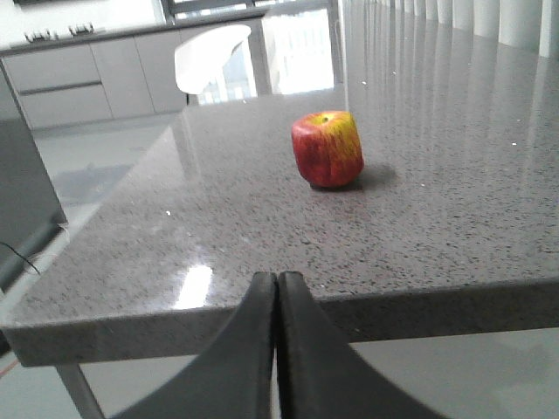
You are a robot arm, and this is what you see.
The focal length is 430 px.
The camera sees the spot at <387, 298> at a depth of 27.5cm.
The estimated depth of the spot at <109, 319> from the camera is 29.3cm.
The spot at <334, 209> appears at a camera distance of 37.8cm.
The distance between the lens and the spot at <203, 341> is 29.5cm.
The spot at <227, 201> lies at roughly 42.5cm from the camera.
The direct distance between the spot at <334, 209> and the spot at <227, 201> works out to 11.0cm.
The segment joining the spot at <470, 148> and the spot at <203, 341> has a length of 33.5cm.
